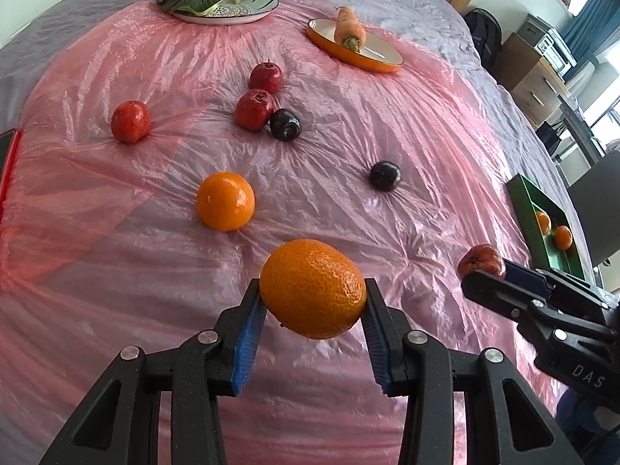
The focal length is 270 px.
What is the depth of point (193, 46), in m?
0.232
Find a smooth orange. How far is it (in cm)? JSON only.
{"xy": [312, 287], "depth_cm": 9.1}
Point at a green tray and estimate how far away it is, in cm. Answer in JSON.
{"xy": [527, 196], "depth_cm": 31.0}
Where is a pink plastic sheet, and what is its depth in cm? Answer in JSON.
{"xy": [110, 261], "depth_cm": 12.5}
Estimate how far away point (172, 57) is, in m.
0.213
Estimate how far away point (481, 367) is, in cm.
6.1
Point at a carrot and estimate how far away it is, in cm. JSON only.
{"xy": [349, 34], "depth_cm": 32.9}
